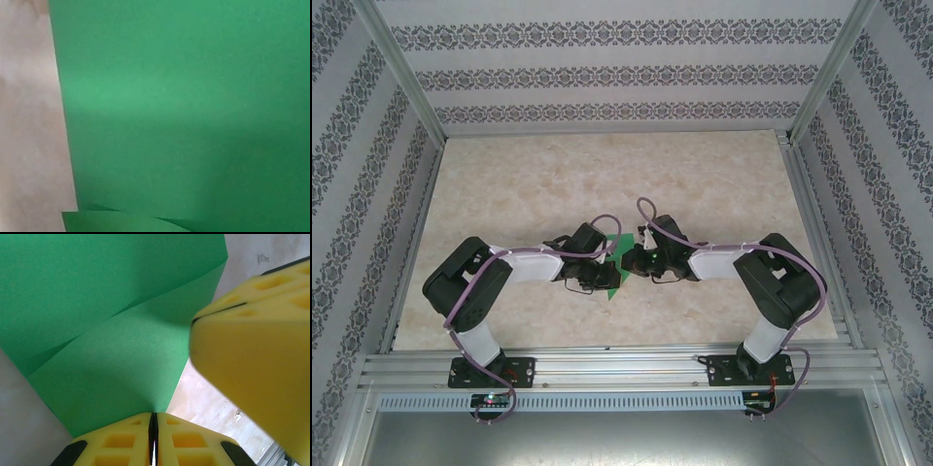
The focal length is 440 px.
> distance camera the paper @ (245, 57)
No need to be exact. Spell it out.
Nine centimetres
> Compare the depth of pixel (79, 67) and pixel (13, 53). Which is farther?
Pixel (13, 53)
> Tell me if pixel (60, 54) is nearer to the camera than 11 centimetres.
No
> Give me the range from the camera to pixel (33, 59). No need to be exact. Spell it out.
Fifteen centimetres
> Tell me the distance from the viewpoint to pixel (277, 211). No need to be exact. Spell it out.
Nine centimetres
